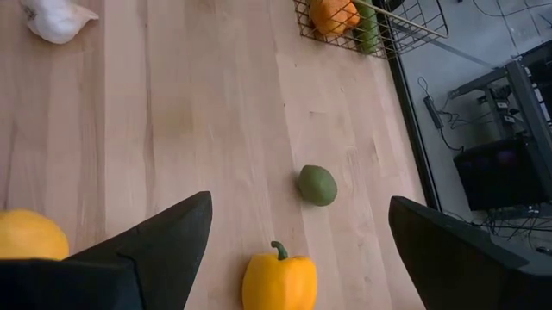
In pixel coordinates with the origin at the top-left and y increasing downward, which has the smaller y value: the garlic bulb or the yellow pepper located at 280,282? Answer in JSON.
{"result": "the garlic bulb"}
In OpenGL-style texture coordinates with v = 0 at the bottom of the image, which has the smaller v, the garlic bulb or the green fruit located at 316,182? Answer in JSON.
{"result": "the green fruit"}
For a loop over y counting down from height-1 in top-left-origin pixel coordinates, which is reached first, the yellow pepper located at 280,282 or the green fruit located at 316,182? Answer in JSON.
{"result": "the yellow pepper"}
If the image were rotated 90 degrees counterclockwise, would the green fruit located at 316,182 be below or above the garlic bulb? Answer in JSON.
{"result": "above"}
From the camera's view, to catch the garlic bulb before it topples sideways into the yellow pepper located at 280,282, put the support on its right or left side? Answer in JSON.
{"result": "right"}
